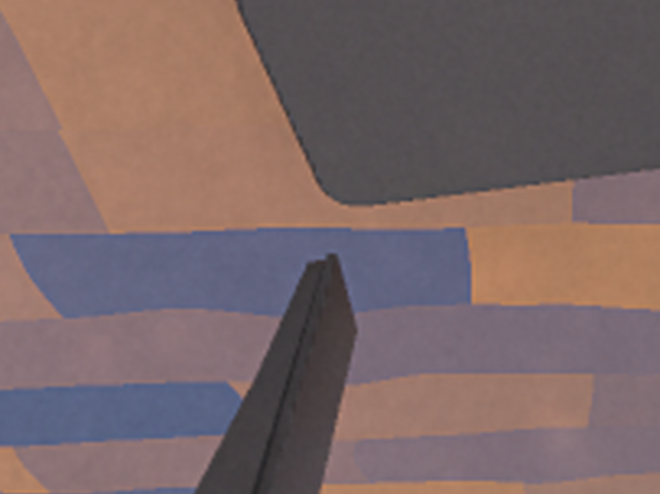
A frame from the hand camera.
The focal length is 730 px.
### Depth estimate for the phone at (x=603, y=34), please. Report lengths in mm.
Maybe 154 mm.

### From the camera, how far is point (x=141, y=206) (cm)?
It's about 23.6 cm away.

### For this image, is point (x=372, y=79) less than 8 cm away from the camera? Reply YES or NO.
NO

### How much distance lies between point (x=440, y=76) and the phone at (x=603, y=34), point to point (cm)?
Approximately 4.0 cm.

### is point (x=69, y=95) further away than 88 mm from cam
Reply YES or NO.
YES

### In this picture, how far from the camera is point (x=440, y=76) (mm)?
The camera is 172 mm from point (x=440, y=76).

